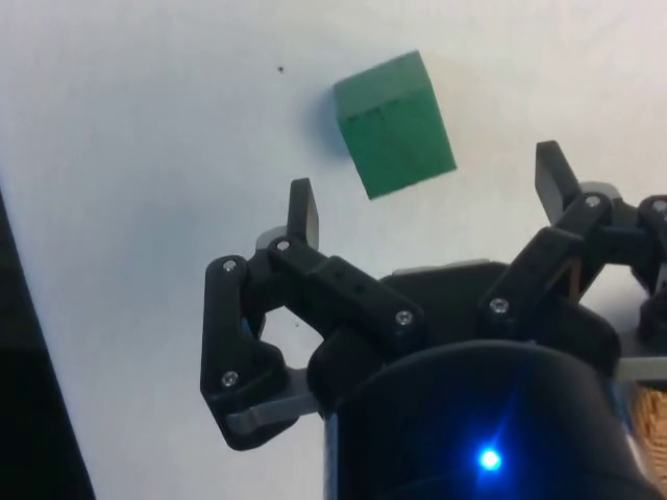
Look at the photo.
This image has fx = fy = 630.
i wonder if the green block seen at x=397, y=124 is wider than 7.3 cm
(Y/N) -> N
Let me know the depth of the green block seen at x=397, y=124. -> 30.1 cm
